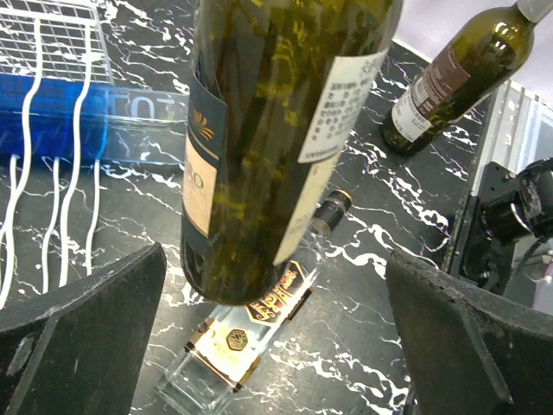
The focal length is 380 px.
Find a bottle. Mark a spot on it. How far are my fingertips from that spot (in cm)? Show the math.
Where the fingertips would meet: pixel (272, 255), depth ≈ 14.9 cm
Bottle: pixel (487, 51), depth ≈ 37.3 cm
Ahead = object depth - fingertip depth = 37.3 - 14.9 = 22.4 cm
Right of the fingertips ≈ 21.4 cm
Down from the fingertips ≈ -17.9 cm
Total distance = sqrt(ahead^2 + right^2 + down^2) = sqrt(22.4^2 + 21.4^2 + (-17.9)^2) = 35.8 cm
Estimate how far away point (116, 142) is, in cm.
39.0
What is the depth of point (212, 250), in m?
0.203
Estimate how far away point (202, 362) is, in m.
0.323
